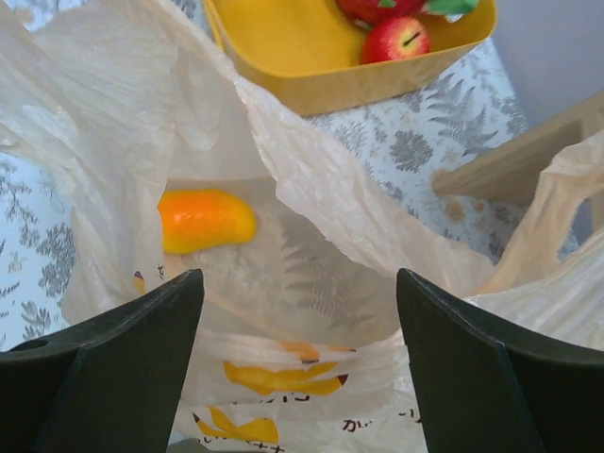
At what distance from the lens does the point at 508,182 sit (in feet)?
1.40

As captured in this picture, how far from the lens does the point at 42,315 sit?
1.128 feet

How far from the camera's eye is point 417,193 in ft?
1.54

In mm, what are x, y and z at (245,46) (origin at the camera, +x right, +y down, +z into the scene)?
(-68, -223, 446)

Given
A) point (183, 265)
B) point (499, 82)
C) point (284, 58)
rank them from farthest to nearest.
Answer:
point (499, 82), point (284, 58), point (183, 265)

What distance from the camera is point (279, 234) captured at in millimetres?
416

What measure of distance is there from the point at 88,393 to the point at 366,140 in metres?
0.44

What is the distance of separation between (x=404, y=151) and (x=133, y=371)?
44.7 centimetres

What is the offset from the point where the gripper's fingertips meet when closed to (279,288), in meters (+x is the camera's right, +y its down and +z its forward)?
(-0.023, 0.044, 0.255)

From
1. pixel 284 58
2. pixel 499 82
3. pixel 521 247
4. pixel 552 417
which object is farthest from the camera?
pixel 499 82

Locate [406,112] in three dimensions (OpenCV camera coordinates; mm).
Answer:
(138, -157, 491)

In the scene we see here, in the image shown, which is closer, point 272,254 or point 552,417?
point 552,417

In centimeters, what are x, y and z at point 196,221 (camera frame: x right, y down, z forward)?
(-10.4, -0.9, 36.4)

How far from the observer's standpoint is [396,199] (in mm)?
462

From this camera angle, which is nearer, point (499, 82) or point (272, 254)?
point (272, 254)

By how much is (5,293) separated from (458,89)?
58.8cm

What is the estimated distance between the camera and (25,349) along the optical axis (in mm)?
72

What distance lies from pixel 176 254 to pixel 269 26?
0.994ft

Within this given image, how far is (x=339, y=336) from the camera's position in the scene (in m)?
0.41

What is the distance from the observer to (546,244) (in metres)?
0.23

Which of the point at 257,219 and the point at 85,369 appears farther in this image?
the point at 257,219

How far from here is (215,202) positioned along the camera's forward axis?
1.243 ft

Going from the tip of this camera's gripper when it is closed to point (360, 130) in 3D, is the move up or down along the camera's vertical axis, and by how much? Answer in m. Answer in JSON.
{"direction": "up", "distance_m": 0.145}

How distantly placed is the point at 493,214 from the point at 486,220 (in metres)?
0.01

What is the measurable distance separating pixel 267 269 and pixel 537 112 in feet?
1.52

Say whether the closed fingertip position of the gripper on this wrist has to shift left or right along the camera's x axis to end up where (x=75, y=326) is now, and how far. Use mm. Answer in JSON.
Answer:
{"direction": "left", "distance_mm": 54}

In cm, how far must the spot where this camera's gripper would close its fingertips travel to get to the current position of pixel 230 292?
25.6
